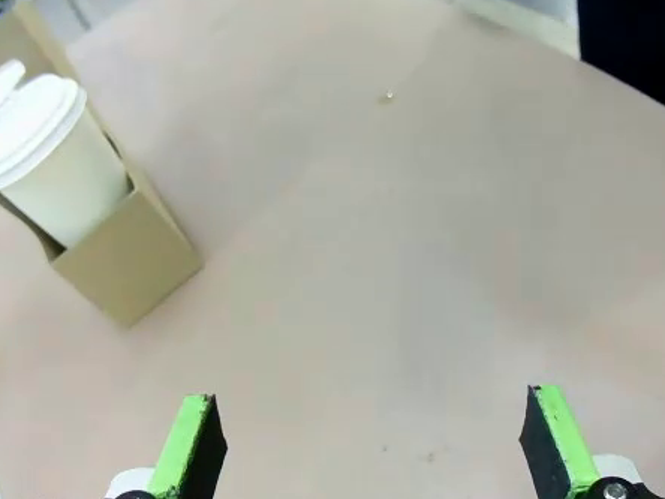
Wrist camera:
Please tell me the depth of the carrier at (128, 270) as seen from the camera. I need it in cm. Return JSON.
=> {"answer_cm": 37.7}
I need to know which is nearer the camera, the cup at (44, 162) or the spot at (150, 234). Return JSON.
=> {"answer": "cup at (44, 162)"}
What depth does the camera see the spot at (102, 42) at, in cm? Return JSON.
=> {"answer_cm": 78.8}
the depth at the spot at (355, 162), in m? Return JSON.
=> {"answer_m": 0.427}
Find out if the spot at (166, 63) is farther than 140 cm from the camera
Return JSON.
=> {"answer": false}
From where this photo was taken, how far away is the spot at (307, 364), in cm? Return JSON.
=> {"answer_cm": 33.8}
